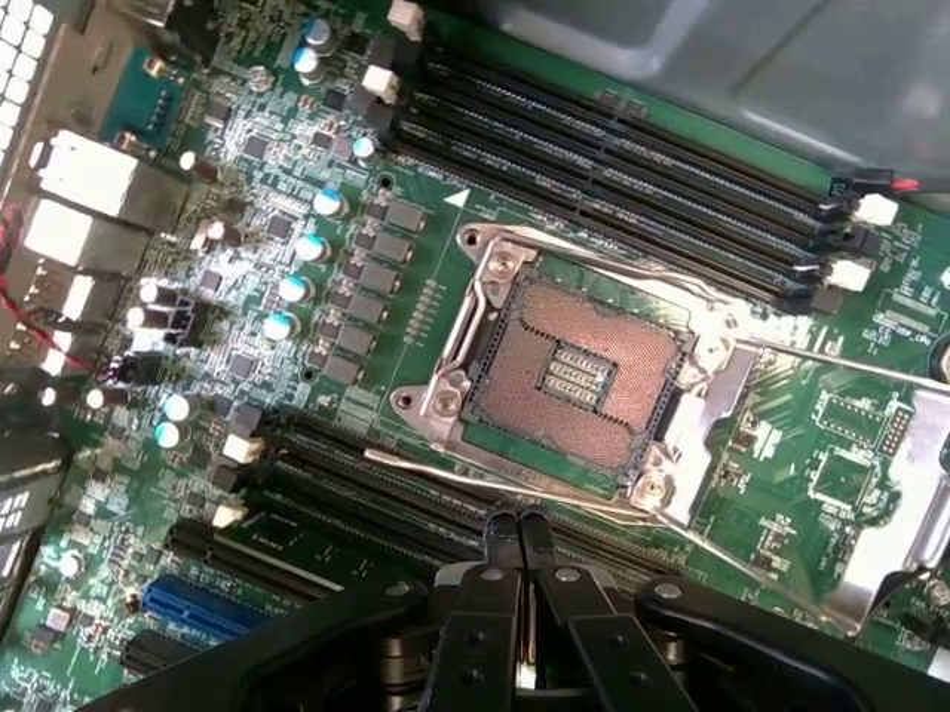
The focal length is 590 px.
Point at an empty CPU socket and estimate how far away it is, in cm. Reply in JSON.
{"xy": [572, 358], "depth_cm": 18.5}
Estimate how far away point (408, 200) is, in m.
0.185
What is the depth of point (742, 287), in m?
0.180
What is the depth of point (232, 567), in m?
0.182
